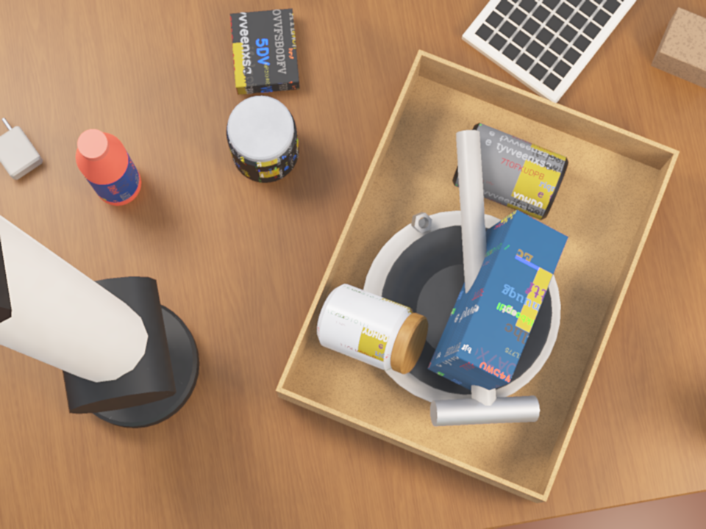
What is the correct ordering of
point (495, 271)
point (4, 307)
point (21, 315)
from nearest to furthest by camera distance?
point (4, 307) < point (21, 315) < point (495, 271)

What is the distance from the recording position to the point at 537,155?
1.572m

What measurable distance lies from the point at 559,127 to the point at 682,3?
21.2 cm

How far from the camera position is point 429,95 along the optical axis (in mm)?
1655

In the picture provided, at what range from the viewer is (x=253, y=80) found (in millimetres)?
1631

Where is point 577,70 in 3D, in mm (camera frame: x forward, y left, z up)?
(1650, -252, 219)

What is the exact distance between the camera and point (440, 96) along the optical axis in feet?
5.429

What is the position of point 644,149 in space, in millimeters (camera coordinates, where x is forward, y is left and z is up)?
(1594, -317, 125)

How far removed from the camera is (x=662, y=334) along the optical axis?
5.279ft

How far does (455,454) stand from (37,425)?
45.3 cm

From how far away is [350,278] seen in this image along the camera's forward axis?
1.616 m

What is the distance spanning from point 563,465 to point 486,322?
0.716 ft

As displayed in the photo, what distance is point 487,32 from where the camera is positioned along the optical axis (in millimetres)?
1654

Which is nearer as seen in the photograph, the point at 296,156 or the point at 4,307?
the point at 4,307

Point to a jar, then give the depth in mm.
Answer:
[372,329], 1508 mm

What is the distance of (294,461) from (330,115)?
0.388m

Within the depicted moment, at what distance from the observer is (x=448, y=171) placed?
5.377 feet

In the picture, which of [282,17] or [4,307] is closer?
[4,307]
